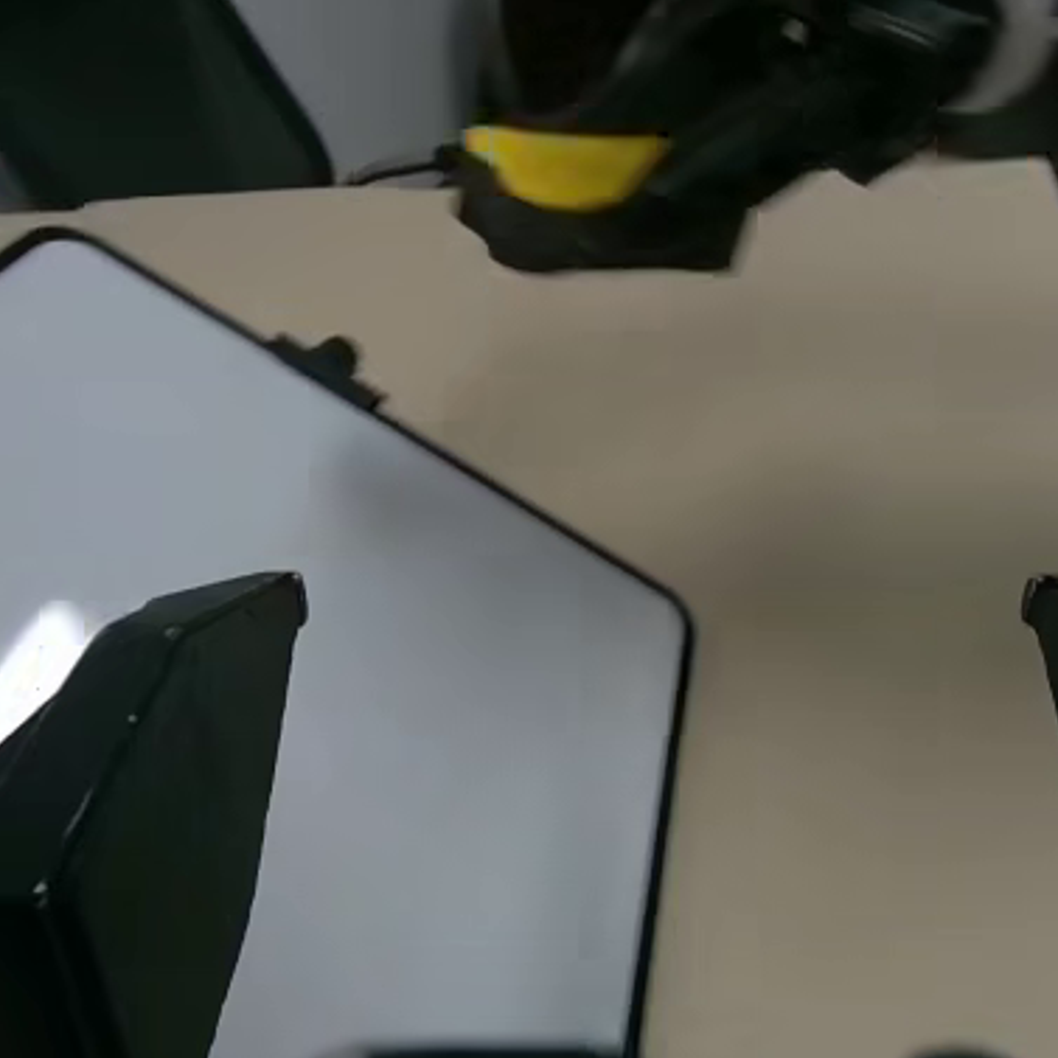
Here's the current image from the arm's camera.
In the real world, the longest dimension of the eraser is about 35 mm.
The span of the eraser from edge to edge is 17 mm.
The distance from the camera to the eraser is 242 mm.
